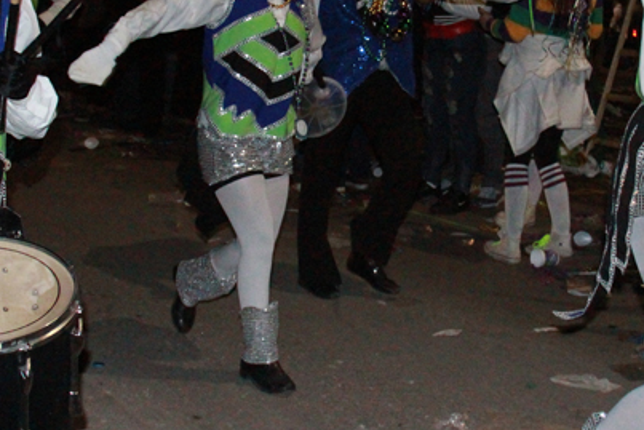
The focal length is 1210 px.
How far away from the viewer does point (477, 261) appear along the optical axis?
8023mm

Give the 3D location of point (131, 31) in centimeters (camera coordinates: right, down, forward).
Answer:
(-78, -75, 494)

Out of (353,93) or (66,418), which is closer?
(66,418)

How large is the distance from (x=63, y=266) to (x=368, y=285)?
13.8 ft

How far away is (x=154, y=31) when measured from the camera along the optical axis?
16.6 ft

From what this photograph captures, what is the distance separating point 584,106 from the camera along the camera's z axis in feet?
26.1

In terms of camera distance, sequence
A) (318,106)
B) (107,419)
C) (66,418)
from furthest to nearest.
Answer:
1. (318,106)
2. (107,419)
3. (66,418)

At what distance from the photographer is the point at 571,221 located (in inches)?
365

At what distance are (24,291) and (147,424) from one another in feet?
6.42

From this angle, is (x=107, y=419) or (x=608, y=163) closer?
(x=107, y=419)

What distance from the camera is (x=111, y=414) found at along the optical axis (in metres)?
5.02

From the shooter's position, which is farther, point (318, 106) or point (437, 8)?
point (437, 8)

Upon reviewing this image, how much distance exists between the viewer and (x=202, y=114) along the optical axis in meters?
5.45

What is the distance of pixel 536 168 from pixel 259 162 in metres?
3.19

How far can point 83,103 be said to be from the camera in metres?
13.6

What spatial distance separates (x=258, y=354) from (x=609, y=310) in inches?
103

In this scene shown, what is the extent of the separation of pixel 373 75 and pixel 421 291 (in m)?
1.32

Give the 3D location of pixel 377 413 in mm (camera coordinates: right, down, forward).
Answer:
(238, 835, 5180)

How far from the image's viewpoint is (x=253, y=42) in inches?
211

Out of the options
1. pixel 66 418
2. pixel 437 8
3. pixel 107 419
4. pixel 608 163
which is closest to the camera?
pixel 66 418

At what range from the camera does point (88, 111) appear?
1315 centimetres

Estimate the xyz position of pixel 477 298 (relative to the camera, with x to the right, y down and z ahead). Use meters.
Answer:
(0.91, 0.48, 7.10)

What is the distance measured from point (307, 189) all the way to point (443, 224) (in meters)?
2.47
